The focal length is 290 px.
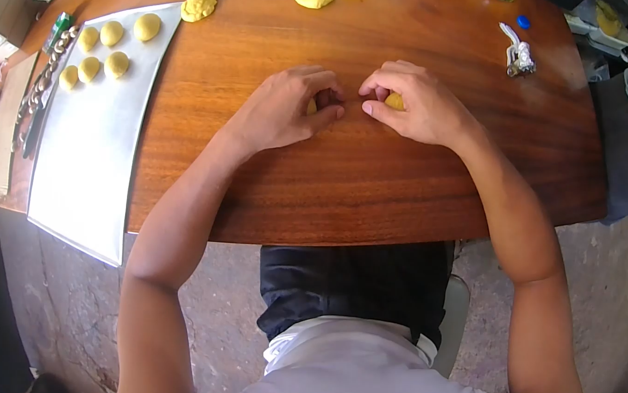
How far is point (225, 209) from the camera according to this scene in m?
0.35

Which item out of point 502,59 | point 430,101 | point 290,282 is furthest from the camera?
point 290,282

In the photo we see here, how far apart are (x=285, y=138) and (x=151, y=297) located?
9.70 inches

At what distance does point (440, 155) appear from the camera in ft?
1.12

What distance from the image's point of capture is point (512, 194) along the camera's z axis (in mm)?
271

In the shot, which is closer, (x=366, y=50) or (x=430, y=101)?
(x=430, y=101)

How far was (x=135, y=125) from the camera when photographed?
35.9cm

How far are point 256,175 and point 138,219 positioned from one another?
192 millimetres

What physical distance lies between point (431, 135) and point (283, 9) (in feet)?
0.96

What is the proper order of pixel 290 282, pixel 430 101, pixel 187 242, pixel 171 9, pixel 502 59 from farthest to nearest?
pixel 290 282
pixel 171 9
pixel 502 59
pixel 187 242
pixel 430 101

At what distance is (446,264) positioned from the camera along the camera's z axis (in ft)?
1.79

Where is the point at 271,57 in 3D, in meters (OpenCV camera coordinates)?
(-0.061, -0.191, 0.361)

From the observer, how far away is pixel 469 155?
0.923 ft

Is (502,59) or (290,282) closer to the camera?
(502,59)

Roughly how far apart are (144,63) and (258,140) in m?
0.28

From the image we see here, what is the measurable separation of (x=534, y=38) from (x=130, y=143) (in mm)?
704

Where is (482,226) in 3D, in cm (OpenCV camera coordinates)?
(22.3, 4.5, 33.2)

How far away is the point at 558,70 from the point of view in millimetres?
335

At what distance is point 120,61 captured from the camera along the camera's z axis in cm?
34.9

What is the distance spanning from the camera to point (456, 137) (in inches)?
10.81

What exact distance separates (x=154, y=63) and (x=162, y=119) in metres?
0.10

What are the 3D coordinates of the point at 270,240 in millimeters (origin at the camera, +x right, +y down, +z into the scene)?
(-53, 54, 348)
